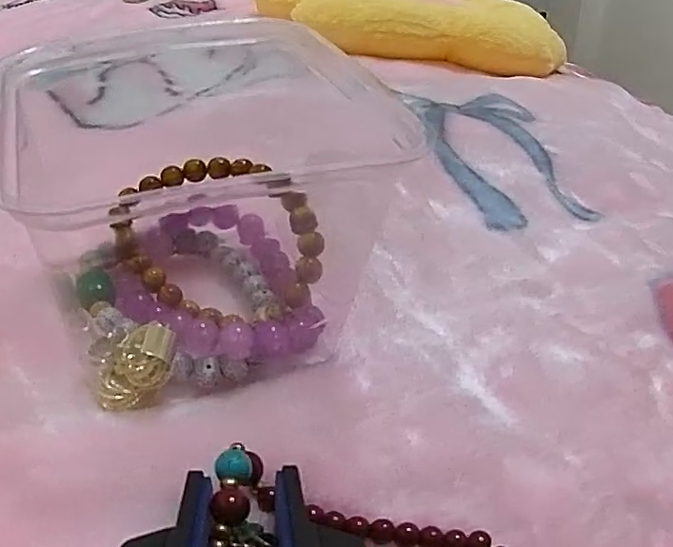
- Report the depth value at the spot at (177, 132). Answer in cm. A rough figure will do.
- Approximately 29cm
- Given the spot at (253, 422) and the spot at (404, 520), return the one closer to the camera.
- The spot at (404, 520)
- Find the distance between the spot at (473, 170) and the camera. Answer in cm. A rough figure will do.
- Approximately 29cm
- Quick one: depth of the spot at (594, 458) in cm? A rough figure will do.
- Approximately 14cm
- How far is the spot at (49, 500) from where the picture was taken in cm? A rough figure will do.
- Approximately 11cm
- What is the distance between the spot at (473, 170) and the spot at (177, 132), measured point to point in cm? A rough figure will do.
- Approximately 15cm
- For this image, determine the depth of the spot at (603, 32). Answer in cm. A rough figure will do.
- Approximately 241cm
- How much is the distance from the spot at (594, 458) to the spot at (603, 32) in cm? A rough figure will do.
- Approximately 284cm
